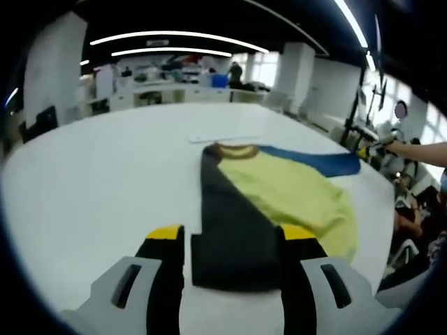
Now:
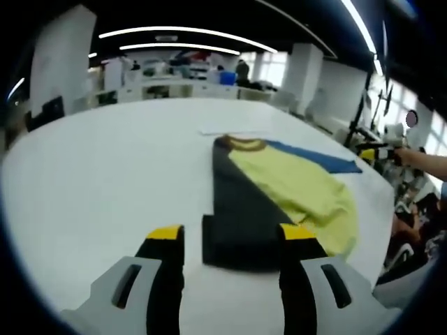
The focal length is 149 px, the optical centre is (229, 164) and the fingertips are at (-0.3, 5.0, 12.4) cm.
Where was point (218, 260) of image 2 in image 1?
[208, 281]
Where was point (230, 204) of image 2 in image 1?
[218, 221]
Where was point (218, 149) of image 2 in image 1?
[208, 158]
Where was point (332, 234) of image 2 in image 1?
[330, 246]
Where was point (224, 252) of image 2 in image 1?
[213, 274]
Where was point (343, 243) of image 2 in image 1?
[342, 254]
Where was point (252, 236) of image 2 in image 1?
[241, 257]
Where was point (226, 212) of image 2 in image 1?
[215, 230]
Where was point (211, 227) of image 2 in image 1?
[199, 247]
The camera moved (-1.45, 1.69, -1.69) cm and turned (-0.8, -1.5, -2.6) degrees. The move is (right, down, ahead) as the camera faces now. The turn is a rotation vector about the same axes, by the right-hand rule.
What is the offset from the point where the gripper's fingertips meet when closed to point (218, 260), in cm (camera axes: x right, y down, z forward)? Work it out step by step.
Match in image 1: (208, 281)
Lens distortion: too large to triangulate
Estimated depth: about 14.7 cm
Right of the camera: about -1.3 cm
Down from the camera: about 11.2 cm
Offset = (right, down, depth) - fingertips = (-1.3, 11.2, 14.7) - (-0.3, 5.0, 12.4) = (-1.0, 6.2, 2.3) cm
Is that point where the fingertips would close? no
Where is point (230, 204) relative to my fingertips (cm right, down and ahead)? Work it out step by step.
Match in image 1: (218, 221)
Lens distortion: too large to triangulate
Estimated depth: about 21.6 cm
Right of the camera: about 0.1 cm
Down from the camera: about 6.0 cm
Offset = (right, down, depth) - fingertips = (0.1, 6.0, 21.6) - (-0.3, 5.0, 12.4) = (0.4, 1.0, 9.2) cm
Is that point where the fingertips would close? no
